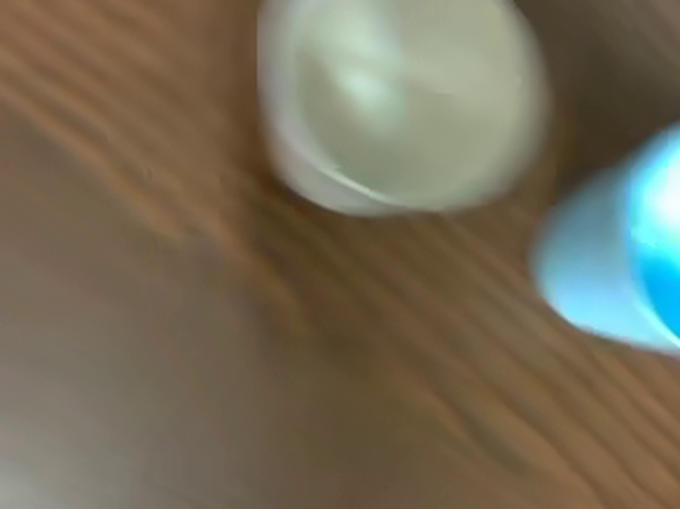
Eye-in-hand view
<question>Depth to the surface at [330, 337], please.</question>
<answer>29.2 centimetres.</answer>
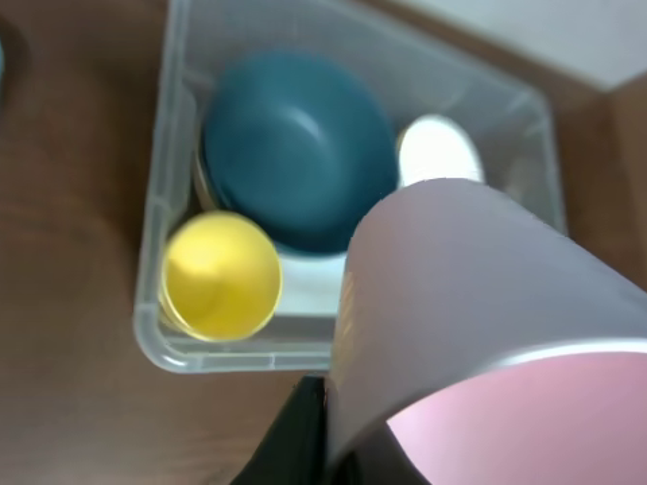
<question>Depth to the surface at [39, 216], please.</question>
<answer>31.8 centimetres.</answer>
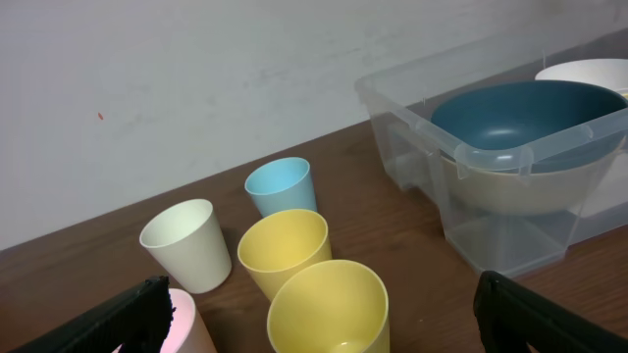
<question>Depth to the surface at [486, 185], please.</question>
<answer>21.0 centimetres.</answer>
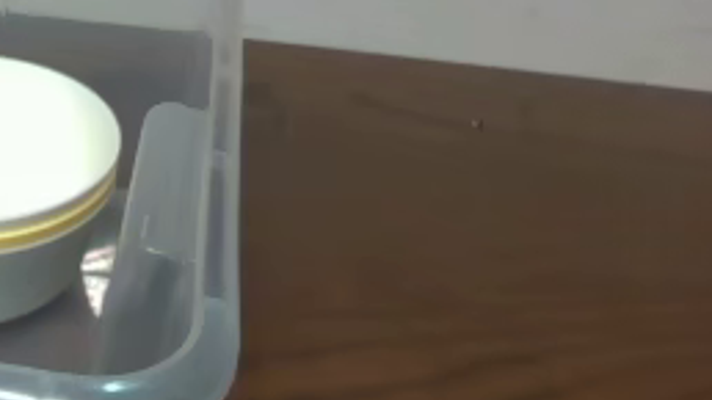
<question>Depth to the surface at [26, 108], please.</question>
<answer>34.2 centimetres.</answer>
